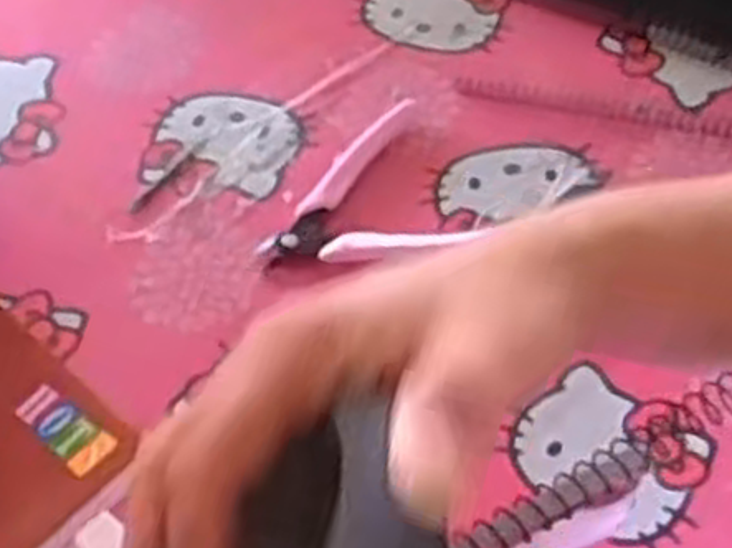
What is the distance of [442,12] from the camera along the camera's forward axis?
70.9 centimetres

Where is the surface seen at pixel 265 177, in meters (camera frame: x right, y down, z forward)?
(-0.053, -0.052, 0.646)

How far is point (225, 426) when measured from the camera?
0.925 ft

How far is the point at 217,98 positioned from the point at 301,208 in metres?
0.091

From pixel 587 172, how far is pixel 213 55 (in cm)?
22.1

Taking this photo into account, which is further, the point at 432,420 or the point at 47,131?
the point at 47,131

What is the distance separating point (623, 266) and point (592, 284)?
1.4cm

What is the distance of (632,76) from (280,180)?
20.5 centimetres

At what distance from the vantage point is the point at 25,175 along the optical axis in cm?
65.2

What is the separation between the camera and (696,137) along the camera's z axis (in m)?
0.658

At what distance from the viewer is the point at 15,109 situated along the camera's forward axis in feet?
2.215

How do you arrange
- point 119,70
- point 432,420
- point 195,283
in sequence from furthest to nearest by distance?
point 119,70 → point 195,283 → point 432,420

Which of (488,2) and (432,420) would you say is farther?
(488,2)

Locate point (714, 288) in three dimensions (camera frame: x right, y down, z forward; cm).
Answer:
(9.7, 0.3, 34.5)

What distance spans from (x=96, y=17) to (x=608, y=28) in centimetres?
30.1

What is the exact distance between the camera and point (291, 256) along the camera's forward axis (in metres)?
0.612

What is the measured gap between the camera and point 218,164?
2.136 ft

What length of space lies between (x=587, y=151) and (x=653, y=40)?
0.091 m

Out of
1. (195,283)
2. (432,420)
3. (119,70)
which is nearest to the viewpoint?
(432,420)

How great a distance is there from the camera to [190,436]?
0.936ft

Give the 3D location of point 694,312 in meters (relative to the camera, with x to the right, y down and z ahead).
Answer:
(0.091, 0.010, 0.343)

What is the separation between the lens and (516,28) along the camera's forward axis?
701 mm
